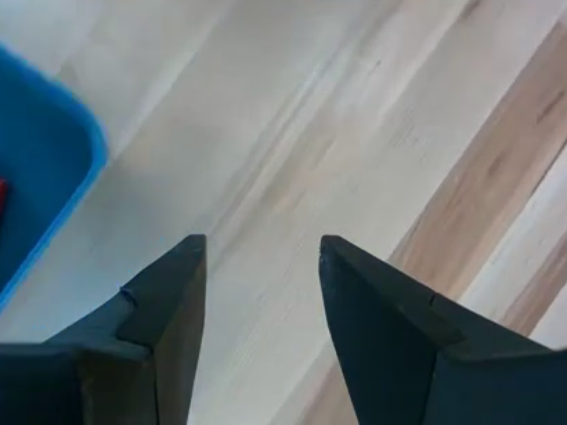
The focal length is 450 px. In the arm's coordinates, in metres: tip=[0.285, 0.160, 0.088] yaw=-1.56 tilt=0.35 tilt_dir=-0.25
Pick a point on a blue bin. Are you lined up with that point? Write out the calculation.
Blue bin: at (47, 121)
Going straight down, the gripper lands at: (232, 218)
Error right in the picture ≈ -0.083 m
Error up in the picture ≈ 0.045 m
Picture right, in the arm's axes = (cos(yaw), sin(yaw)) = (cos(-1.56), sin(-1.56)) = (0.011, -1.000)
Picture up, in the arm's axes = (-sin(yaw), cos(yaw)) = (1.000, 0.011)
Move = error right × picture right + error up × picture up = -0.083 × (0.011, -1.000) + 0.045 × (1.000, 0.011) = (0.044, 0.083) m
Goal = tip + move = (0.285, 0.160) + (0.044, 0.083) = (0.329, 0.243) m
Length of the move = √(0.044² + 0.083²) = 0.094 m
Lined up (within 0.02 m)? 0.094 ≥ 0.02, so no
